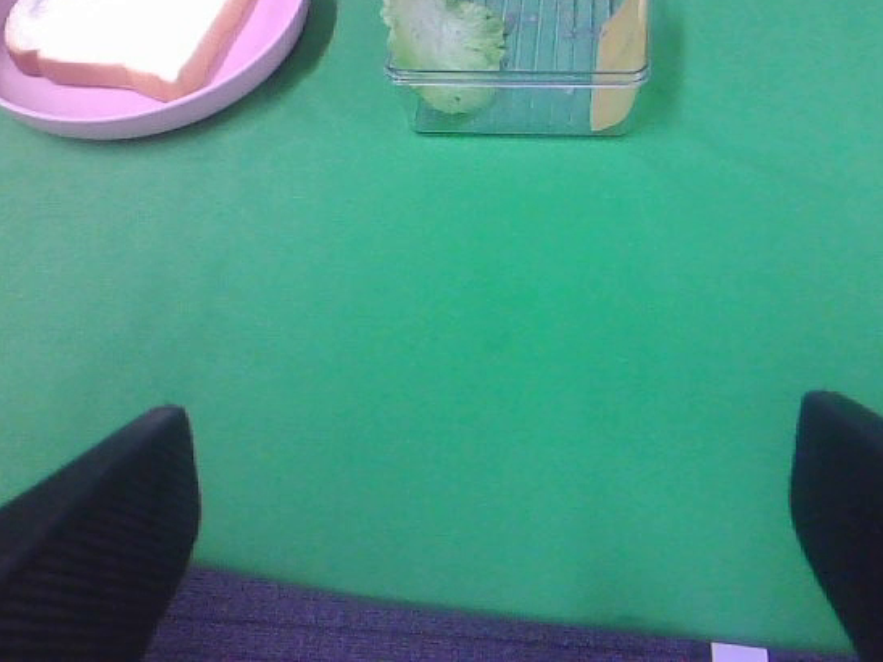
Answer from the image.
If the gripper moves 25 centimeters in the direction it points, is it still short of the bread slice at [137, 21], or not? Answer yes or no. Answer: Yes.
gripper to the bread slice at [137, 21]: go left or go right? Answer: Left.
